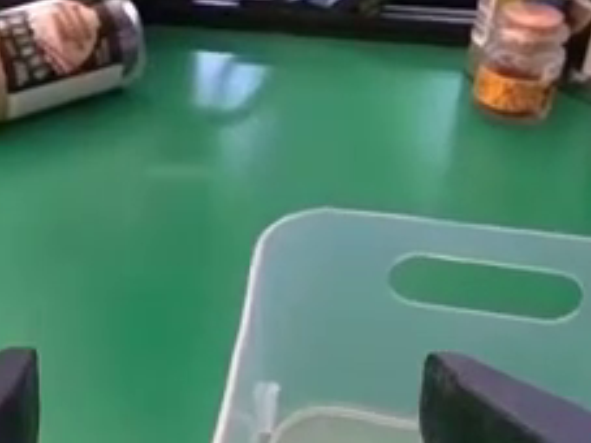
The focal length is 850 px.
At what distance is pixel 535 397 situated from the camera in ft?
0.313

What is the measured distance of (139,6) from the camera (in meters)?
0.576

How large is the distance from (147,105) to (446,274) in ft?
0.757

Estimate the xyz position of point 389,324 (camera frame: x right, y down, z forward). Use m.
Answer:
(0.029, 0.034, 0.288)

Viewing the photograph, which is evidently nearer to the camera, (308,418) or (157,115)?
(308,418)

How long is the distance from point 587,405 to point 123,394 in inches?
6.19

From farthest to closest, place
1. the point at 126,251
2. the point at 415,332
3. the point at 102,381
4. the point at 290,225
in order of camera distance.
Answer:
the point at 126,251 → the point at 102,381 → the point at 415,332 → the point at 290,225

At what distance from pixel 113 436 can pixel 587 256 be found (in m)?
0.164

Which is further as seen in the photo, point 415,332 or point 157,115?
point 157,115

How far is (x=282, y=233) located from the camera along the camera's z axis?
0.262 metres

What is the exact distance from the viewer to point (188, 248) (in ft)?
1.255

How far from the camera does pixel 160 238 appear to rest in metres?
0.386

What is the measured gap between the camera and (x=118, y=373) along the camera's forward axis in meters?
0.317

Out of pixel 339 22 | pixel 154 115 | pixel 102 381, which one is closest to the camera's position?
pixel 102 381

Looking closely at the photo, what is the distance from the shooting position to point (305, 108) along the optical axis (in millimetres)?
494

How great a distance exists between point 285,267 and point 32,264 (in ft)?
0.492

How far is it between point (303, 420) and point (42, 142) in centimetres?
23.2

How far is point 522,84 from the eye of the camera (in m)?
0.484

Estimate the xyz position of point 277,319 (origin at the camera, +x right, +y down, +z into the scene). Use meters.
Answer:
(-0.007, 0.031, 0.272)

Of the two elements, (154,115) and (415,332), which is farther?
(154,115)

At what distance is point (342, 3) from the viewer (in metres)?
0.567

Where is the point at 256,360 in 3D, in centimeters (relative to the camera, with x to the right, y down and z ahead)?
(-1.2, 4.1, 25.2)

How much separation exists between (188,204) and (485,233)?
18.1 cm
